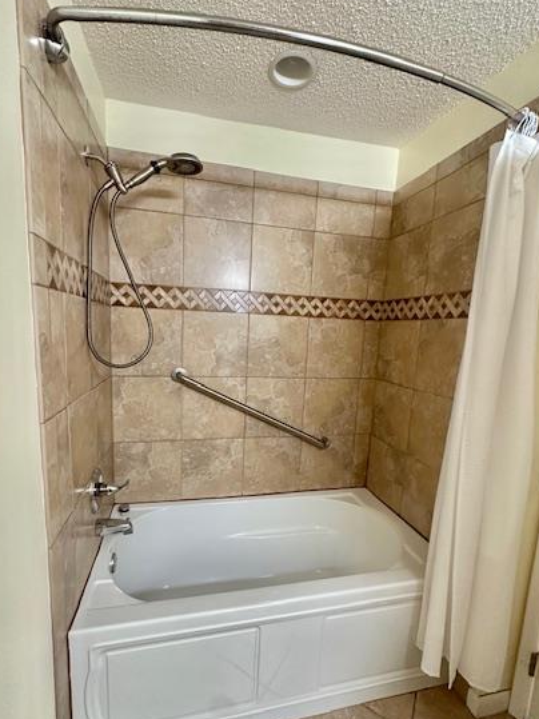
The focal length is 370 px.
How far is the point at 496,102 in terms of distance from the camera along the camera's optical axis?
110 centimetres

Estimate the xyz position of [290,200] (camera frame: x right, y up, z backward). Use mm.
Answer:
(98, 763, -1846)

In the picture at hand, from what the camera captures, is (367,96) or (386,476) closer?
(367,96)

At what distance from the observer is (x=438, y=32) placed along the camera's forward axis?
1.23 meters

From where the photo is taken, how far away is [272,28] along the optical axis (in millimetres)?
857

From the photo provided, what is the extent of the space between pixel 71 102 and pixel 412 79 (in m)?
1.18

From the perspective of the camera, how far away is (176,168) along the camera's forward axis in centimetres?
142

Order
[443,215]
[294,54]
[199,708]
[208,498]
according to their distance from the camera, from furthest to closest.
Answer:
[208,498]
[443,215]
[294,54]
[199,708]

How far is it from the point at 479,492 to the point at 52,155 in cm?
155

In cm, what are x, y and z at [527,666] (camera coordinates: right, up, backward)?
(88, -106, -121)

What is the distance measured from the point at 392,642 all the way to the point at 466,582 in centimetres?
38

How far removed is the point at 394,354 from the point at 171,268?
3.84ft

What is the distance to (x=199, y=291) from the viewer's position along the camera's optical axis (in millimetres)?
1765

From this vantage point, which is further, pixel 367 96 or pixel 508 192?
pixel 367 96

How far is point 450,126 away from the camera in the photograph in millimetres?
1624

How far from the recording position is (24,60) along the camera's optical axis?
2.58ft

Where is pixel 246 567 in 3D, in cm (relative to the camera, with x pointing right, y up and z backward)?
(-12, -108, -182)

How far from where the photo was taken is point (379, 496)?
76.8 inches

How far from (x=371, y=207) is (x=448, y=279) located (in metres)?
0.65

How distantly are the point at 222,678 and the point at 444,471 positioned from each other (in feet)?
3.24

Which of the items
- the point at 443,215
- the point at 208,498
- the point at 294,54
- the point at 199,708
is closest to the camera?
the point at 199,708

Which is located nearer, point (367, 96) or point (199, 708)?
point (199, 708)

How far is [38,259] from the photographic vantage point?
0.84m
